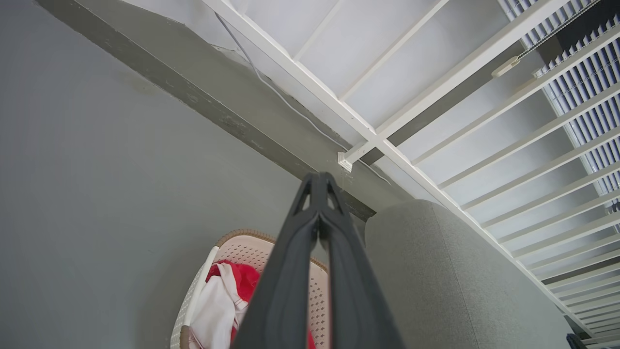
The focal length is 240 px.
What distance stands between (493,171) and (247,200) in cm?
105.9

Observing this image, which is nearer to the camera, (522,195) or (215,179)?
(215,179)

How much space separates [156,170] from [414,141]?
99.6 cm

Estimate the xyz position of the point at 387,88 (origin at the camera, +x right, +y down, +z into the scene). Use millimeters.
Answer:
(322, -325, 980)

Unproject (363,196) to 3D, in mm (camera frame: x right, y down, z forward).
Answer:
(205, 111, 910)

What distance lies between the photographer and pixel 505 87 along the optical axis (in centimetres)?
87.2

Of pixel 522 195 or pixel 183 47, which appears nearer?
pixel 183 47

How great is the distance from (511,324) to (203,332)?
58.7 centimetres

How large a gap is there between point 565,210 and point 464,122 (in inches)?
27.42

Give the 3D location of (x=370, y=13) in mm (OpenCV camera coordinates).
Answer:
(213, -535, 811)

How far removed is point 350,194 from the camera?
857 millimetres

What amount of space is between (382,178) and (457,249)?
60.9cm

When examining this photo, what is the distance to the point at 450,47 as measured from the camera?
2.820 feet

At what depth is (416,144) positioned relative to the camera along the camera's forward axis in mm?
1087

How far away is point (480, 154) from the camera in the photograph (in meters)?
1.03

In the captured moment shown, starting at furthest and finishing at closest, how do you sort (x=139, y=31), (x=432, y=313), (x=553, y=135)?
1. (x=553, y=135)
2. (x=139, y=31)
3. (x=432, y=313)

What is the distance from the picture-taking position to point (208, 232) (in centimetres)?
52.4

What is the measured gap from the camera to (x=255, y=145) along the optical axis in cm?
75.1

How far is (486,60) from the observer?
64.6 cm

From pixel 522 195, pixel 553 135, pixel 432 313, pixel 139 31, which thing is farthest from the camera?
pixel 522 195

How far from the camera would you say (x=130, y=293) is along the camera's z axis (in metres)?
0.38

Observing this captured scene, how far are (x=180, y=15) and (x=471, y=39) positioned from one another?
1.00m

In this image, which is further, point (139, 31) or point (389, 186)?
point (389, 186)
